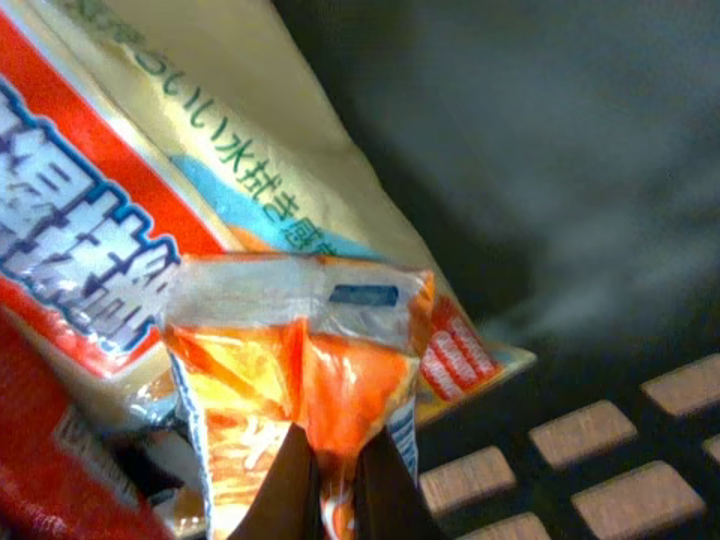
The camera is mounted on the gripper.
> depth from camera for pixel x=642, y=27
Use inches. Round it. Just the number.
5
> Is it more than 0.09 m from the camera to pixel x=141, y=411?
yes
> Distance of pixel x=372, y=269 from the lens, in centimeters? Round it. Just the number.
10
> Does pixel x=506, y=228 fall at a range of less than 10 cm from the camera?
no
